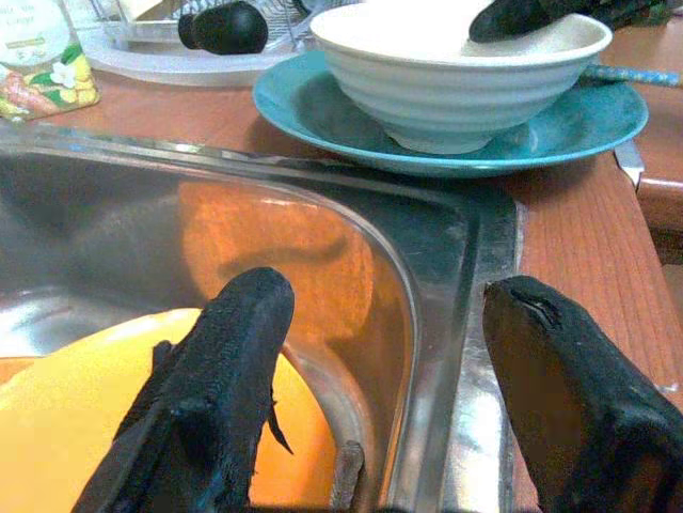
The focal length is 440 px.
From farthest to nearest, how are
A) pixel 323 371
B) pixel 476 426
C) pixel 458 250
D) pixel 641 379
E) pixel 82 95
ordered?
pixel 82 95 > pixel 323 371 > pixel 458 250 > pixel 476 426 > pixel 641 379

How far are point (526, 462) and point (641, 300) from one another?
0.444 feet

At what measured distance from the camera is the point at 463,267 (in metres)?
0.188

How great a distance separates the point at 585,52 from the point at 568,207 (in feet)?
0.253

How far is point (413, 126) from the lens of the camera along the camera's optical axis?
239mm

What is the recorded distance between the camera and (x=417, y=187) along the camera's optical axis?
0.763 ft

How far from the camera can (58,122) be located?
338mm

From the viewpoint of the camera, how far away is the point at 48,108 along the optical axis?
34.3 centimetres

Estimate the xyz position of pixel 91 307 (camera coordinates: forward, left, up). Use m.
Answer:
(0.349, 0.208, -0.040)

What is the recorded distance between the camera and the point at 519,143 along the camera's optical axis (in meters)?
0.270

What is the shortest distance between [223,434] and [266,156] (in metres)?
0.229

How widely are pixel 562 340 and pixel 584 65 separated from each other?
0.183 meters

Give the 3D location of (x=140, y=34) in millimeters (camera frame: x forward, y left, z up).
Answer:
(418, 202, 220)

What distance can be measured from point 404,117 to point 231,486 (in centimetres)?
20.7

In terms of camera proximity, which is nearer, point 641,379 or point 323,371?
point 641,379

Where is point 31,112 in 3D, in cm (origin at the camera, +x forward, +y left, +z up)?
(33.9, 25.0, 11.6)

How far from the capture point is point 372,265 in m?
0.213

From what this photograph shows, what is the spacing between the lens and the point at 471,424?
0.430 ft

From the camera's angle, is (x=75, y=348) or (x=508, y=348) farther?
(x=75, y=348)

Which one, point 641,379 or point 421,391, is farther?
point 421,391

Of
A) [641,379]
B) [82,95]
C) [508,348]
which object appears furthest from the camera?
[82,95]

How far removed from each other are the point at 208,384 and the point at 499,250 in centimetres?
16.2

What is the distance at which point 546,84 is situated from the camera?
0.201 metres
